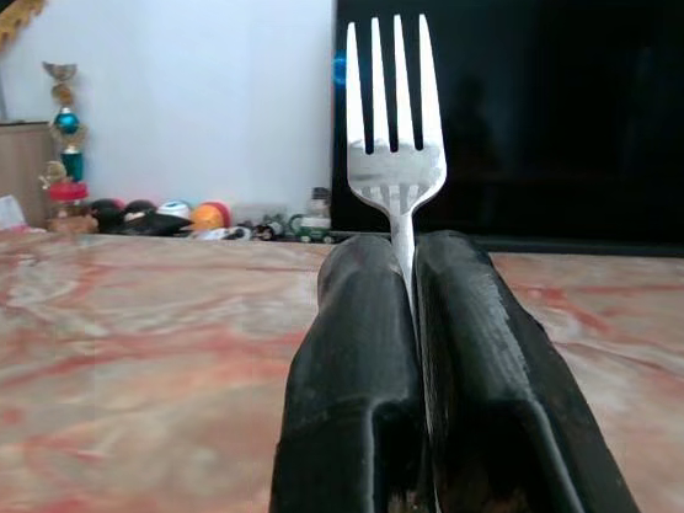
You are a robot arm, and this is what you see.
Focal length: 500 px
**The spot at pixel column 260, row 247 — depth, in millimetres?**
Around 855 mm.

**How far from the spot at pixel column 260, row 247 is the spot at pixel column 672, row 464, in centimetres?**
Just about 65.4 cm.

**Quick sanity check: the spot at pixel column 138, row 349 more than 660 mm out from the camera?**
No.

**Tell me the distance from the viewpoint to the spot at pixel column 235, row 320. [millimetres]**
Depth: 553 mm.

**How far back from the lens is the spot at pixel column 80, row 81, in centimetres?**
Roughly 138.5 cm.

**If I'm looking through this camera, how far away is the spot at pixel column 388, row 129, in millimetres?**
Its depth is about 123 mm.

